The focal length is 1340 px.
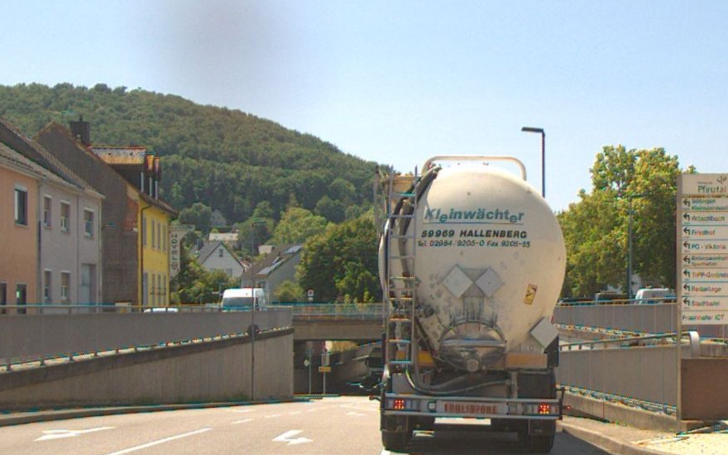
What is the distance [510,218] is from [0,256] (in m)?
37.0

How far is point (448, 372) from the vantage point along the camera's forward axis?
1956cm

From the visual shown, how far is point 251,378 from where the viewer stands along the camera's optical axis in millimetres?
66784

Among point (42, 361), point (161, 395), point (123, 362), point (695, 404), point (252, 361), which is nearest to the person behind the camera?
point (695, 404)

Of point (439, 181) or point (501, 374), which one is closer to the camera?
point (439, 181)

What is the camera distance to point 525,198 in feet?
56.5

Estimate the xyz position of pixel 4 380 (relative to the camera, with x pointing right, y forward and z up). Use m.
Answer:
(-7.27, 27.63, -2.98)

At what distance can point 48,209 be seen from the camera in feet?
193

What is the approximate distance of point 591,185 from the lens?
227 ft

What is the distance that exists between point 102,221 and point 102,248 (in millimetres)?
1332

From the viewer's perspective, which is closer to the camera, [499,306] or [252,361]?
[499,306]

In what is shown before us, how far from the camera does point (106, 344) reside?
121 feet

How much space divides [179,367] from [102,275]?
2249 centimetres

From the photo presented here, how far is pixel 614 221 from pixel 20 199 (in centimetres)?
2903

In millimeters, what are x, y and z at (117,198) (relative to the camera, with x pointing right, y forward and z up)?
(-14390, 79893, 1545)

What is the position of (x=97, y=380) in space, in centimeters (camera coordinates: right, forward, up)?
(-699, 3558, -387)

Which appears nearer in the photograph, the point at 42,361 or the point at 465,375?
the point at 465,375

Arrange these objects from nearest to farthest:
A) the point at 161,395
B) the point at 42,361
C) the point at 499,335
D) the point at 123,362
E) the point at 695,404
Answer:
the point at 499,335
the point at 695,404
the point at 42,361
the point at 123,362
the point at 161,395

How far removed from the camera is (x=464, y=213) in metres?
17.1

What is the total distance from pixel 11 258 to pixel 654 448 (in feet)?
126

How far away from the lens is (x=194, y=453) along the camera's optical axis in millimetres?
18434

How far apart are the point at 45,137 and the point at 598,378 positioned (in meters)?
55.1

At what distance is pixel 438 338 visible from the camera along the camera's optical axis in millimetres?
17160
